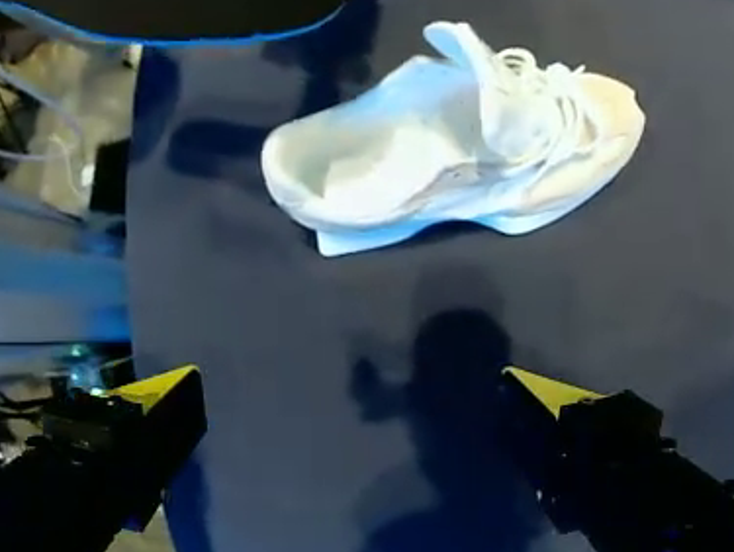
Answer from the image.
Along the viewing direction, how far away is pixel (457, 53), in cm? 19.6 cm
Measure how far pixel (457, 53) and pixel (83, 222) are from each other. Use cm. 81.1 cm
how far away is pixel (83, 222) from the camera in this shot
Use cm. 70.0 cm
What's the depth to the shoe at (451, 143), in cm? 29.7 cm
distance from camera to pixel (650, 73), in cm? 28.6 cm
I'd like the distance from the camera to pixel (437, 423). Use cm. 31.8 cm
From where the camera stands, is pixel (353, 271) or pixel (586, 108) closer? pixel (586, 108)
